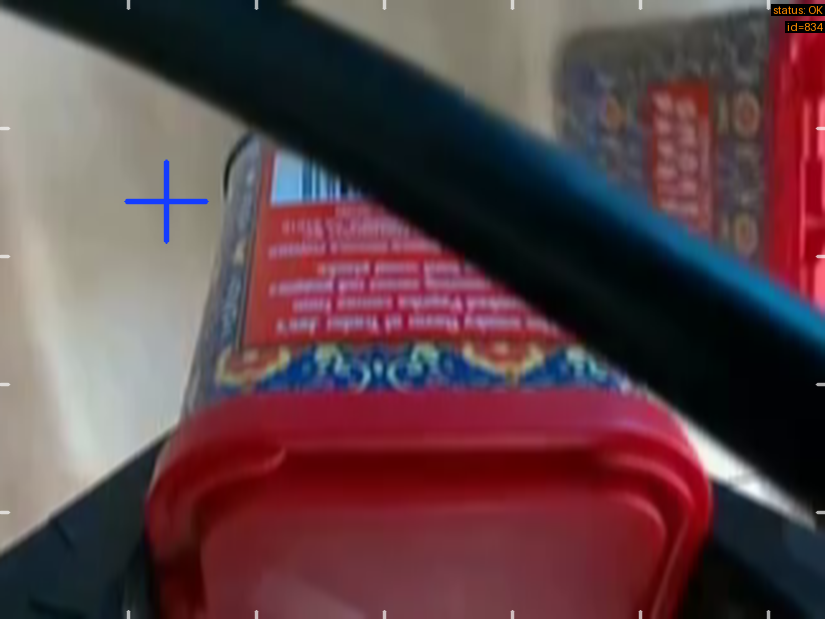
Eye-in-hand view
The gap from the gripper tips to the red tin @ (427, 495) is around 43 millimeters.
